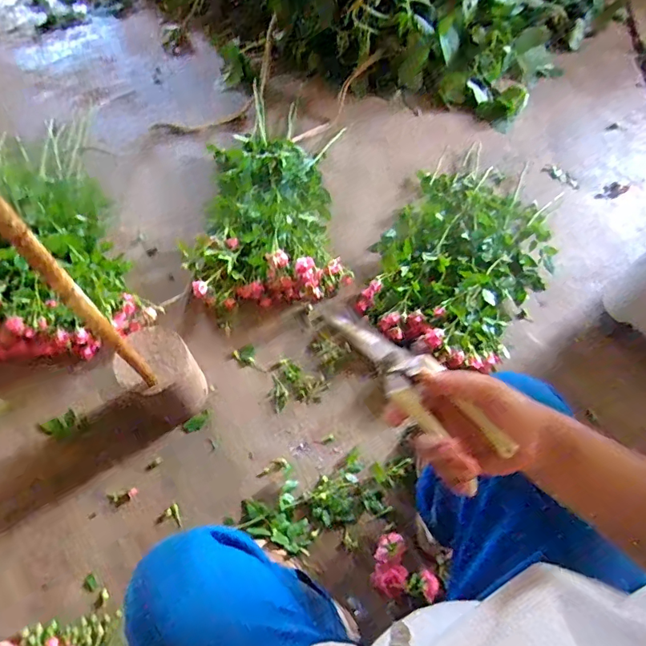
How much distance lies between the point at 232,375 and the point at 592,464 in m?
0.725

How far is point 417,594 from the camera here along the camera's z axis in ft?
2.594

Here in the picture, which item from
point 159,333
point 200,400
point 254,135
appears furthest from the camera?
point 254,135

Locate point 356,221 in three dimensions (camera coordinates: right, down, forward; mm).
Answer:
(83, -254, 1182)

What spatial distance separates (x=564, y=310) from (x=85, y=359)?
103.4 centimetres

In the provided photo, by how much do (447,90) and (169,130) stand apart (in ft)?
2.654

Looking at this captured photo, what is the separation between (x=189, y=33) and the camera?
1486 mm

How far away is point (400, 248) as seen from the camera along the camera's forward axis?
106.4 centimetres

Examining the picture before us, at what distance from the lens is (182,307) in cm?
104.5

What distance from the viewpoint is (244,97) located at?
1.357 meters

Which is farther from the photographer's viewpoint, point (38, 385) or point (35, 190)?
point (35, 190)

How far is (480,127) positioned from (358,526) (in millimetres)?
1107

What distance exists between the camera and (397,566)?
2.658 ft

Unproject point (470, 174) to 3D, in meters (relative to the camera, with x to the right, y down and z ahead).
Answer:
(0.388, -0.392, 1.246)

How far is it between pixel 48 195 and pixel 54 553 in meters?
0.764

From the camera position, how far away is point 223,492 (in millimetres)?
884

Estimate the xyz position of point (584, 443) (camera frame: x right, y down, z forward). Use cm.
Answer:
(21.1, 9.7, 38.0)

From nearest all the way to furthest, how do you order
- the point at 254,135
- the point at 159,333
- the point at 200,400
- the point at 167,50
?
the point at 159,333
the point at 200,400
the point at 254,135
the point at 167,50

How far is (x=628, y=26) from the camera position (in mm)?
1655

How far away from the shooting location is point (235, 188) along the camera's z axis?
1.115 m

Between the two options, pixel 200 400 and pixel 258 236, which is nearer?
pixel 200 400

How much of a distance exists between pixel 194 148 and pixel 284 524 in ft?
3.213
